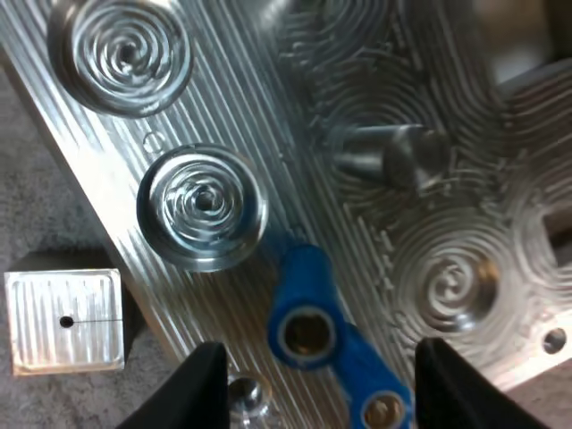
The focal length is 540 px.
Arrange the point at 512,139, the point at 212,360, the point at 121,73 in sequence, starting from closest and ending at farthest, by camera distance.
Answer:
the point at 212,360
the point at 121,73
the point at 512,139

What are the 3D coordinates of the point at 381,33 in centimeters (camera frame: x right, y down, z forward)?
(2.7, -5.8, 16.8)

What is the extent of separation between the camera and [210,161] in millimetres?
170

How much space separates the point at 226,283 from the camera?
177 mm

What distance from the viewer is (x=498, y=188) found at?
7.32 inches

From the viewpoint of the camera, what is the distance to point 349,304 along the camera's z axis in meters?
0.19

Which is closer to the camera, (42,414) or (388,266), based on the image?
(388,266)

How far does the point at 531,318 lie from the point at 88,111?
6.54 inches

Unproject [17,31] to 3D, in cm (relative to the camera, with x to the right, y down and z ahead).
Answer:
(-7.7, -5.4, 15.3)

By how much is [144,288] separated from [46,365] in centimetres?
5.9

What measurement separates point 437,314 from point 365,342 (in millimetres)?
34

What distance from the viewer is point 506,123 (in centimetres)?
18.2

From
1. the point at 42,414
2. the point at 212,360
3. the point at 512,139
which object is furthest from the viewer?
the point at 42,414

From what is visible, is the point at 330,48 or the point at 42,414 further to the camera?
the point at 42,414

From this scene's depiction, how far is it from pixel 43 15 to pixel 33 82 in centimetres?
1.9

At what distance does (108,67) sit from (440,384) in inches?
5.02

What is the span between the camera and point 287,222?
17.6cm

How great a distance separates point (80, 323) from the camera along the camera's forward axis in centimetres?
19.9

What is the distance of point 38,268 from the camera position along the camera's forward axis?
196 mm

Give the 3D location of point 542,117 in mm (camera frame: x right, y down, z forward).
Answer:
(84, -36, 184)

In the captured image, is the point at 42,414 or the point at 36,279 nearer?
the point at 36,279

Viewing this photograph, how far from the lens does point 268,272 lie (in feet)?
0.59

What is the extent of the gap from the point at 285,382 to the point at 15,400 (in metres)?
0.12
